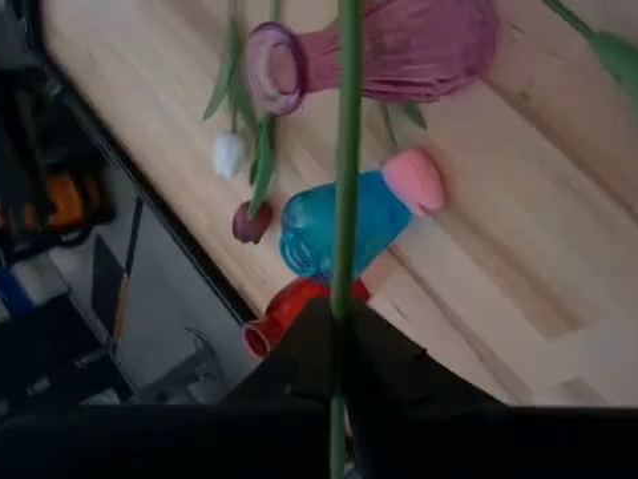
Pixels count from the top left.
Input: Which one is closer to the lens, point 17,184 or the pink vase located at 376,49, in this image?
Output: the pink vase located at 376,49
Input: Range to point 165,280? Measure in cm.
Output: 283.8 cm
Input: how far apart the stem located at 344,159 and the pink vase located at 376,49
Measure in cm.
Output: 13.9 cm
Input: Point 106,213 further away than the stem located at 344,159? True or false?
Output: true
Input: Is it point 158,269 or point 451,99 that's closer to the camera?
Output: point 451,99
